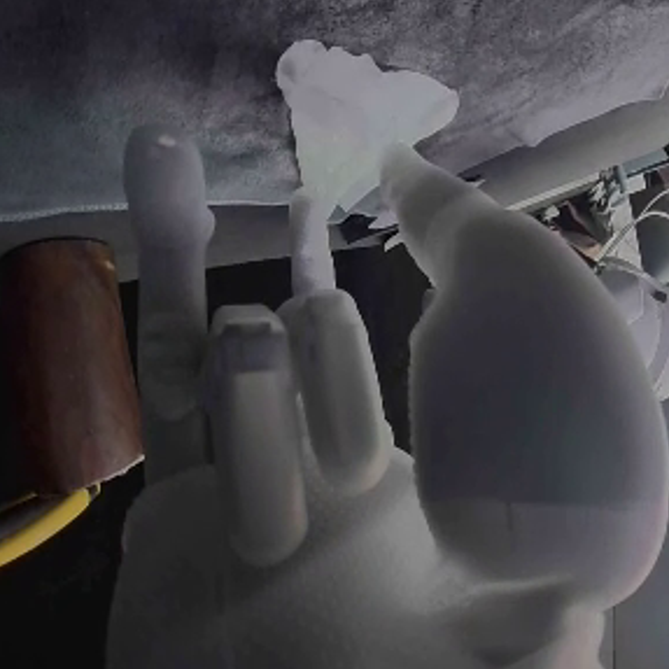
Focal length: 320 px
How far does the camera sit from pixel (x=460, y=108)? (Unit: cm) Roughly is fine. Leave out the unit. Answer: 14
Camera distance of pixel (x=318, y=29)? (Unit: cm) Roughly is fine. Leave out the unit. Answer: 8
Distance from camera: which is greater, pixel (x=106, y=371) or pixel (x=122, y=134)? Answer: pixel (x=106, y=371)
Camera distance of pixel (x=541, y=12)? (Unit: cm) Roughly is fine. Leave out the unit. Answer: 7
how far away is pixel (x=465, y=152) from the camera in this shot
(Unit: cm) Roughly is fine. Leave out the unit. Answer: 21
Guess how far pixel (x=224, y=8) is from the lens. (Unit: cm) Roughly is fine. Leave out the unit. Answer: 6
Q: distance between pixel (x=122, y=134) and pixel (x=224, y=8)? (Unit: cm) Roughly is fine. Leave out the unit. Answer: 6
